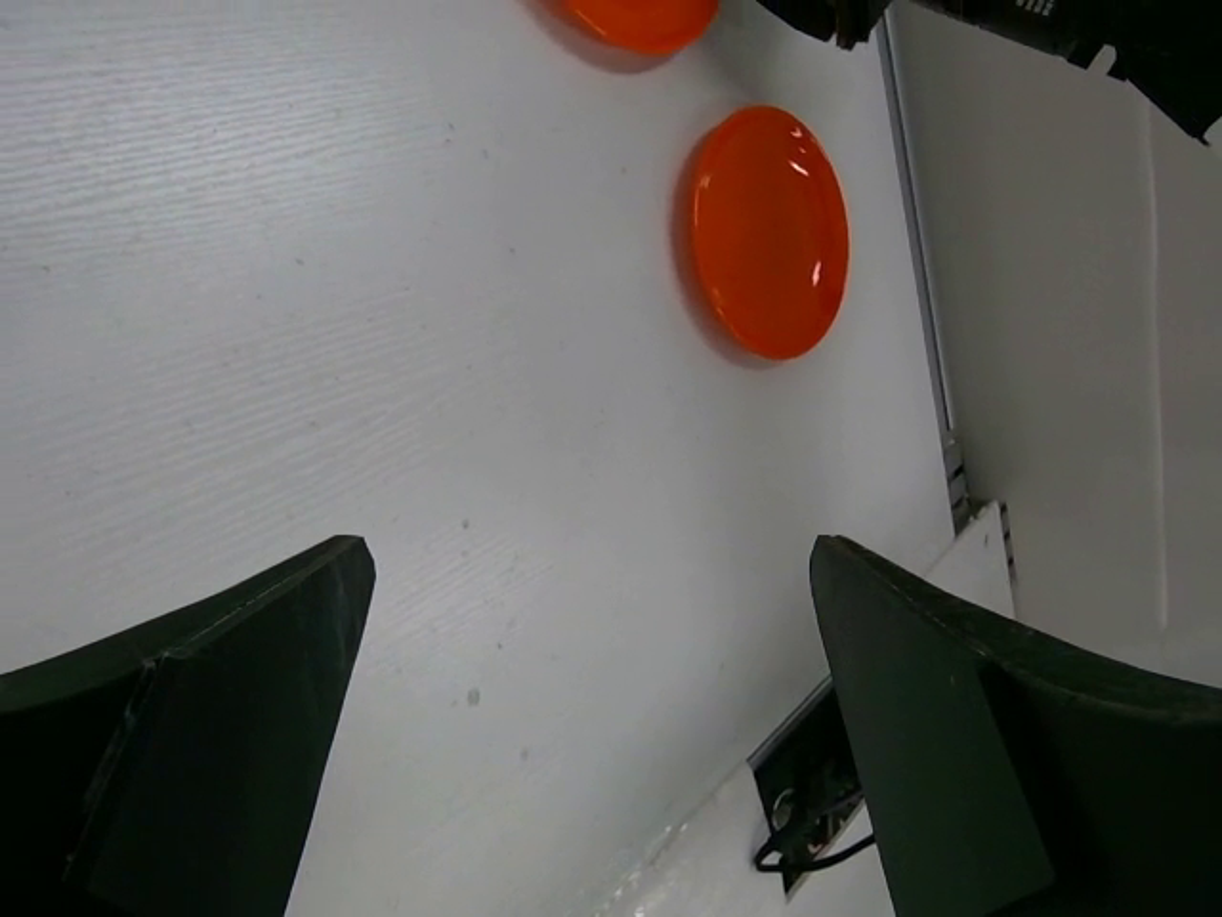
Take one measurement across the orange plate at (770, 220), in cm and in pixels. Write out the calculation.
Real size ≈ 14.8 cm
Edges: (770, 107), (770, 358)
Size in the image = 358 − 107 = 251 px
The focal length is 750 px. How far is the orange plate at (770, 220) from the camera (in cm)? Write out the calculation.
Distance from the camera = focal length × real size / size in the image = 750 × 14.8 / 251 = 44.2 cm
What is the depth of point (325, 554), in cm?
13.1
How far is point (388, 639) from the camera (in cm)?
32.2
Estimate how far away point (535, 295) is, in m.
0.360
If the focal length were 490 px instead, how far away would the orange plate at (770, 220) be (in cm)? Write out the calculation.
Distance from the camera = focal length × real size / size in the image = 490 × 14.8 / 251 = 28.9 cm
